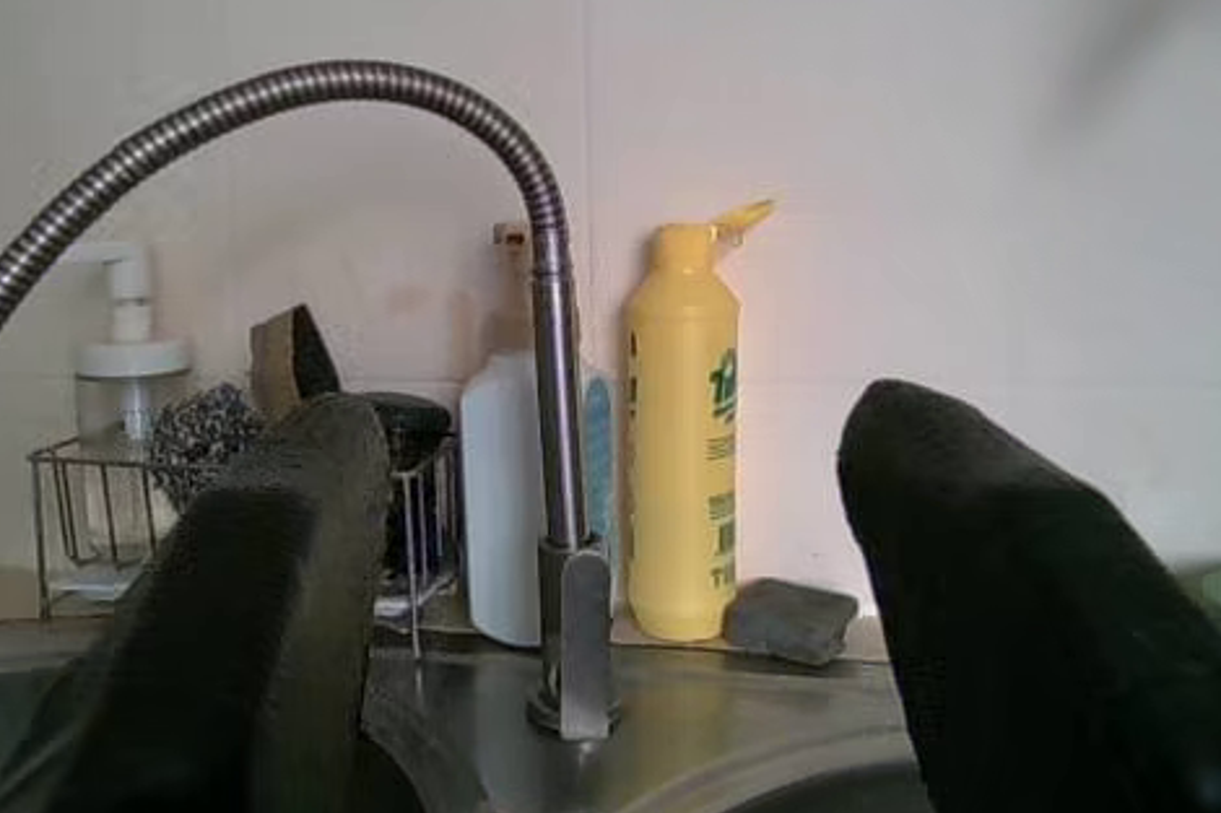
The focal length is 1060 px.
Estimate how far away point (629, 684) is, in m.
0.443
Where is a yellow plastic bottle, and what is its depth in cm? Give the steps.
Pixel: (681, 312)
Opposite edges: (661, 637), (703, 223)
Apparent size = √((703 − 661)² + (637 − 223)²) = 416 px
Physical size ≈ 18.5 cm
Distance from the camera = focal length × physical size ÷ apparent size = 1060 × 18.5 ÷ 416 = 47.1 cm
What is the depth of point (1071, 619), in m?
0.062
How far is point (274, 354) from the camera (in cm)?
46.1
